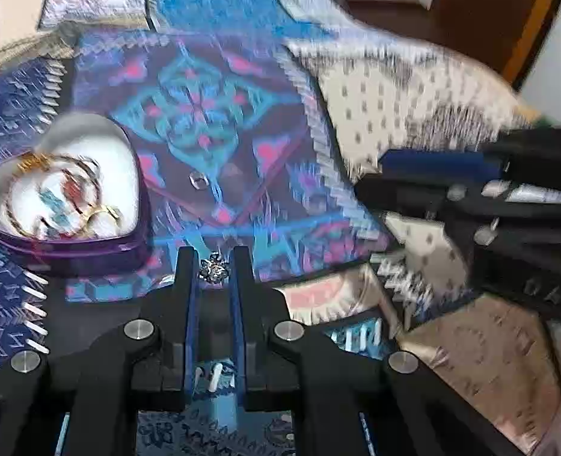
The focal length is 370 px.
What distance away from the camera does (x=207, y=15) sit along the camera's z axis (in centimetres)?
46.3

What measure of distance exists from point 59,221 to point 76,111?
4.04 inches

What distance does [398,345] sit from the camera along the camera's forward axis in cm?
19.1

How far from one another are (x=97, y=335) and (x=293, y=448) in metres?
0.11

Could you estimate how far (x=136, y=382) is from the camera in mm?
65

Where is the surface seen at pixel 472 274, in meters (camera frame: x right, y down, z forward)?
(0.056, 0.015, 0.097)

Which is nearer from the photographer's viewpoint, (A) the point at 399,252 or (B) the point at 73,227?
(B) the point at 73,227

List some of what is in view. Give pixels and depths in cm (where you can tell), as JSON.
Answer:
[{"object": "small silver ornament", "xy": [214, 271]}, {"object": "patchwork bedspread", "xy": [231, 103], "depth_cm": 25.4}, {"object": "silver ring", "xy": [197, 179]}, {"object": "purple heart-shaped tin", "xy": [75, 252], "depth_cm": 15.6}]

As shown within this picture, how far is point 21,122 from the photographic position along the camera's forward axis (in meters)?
0.20

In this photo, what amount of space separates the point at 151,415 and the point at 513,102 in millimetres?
419

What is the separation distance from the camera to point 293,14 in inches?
20.61

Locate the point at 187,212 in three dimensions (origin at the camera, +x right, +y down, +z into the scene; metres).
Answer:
(-0.054, -0.009, 0.212)

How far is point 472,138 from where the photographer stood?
0.913 feet

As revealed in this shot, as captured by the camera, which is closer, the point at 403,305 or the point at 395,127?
the point at 403,305

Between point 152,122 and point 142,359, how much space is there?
204 mm

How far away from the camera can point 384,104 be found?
12.41 inches

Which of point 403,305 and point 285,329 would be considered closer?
point 285,329

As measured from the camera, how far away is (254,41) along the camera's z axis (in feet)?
1.05
